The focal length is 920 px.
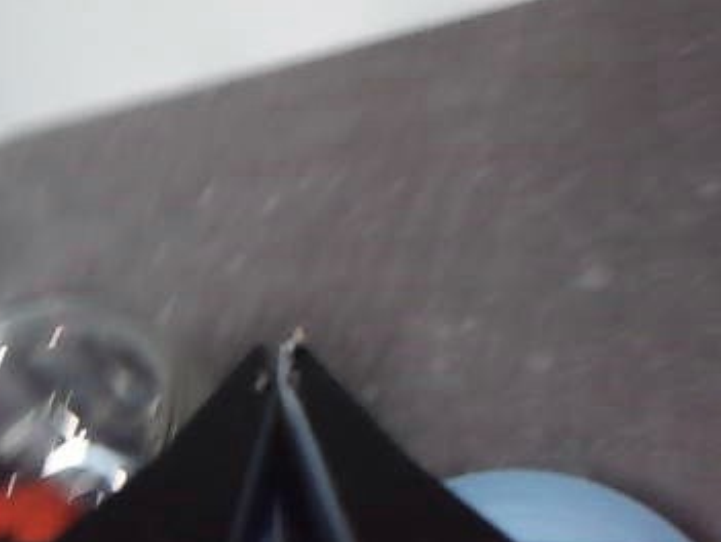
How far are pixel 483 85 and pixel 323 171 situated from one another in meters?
0.142

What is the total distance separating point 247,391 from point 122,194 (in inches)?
30.78

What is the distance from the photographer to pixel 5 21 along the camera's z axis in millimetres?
961

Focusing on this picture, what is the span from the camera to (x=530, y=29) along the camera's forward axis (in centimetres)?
75.3

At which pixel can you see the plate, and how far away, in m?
(570,516), 0.431 m

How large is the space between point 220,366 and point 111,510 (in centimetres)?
54.4

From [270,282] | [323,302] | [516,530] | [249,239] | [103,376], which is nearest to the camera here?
[516,530]

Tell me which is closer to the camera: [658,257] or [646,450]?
[646,450]

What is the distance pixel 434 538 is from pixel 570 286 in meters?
0.473

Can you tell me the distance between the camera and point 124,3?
905mm

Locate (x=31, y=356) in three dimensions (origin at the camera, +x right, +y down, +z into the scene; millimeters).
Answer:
(-180, 47, 501)

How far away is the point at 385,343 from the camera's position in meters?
0.572

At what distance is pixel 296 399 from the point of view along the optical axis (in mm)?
112

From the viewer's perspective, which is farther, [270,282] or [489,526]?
[270,282]

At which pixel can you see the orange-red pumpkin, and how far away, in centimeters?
[11, 524], 43.7 centimeters

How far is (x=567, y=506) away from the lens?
432 mm

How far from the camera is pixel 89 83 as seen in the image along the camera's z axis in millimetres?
1007

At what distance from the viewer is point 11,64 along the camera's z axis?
1010mm

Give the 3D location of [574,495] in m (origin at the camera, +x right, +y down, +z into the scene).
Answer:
(0.093, 0.098, 0.429)
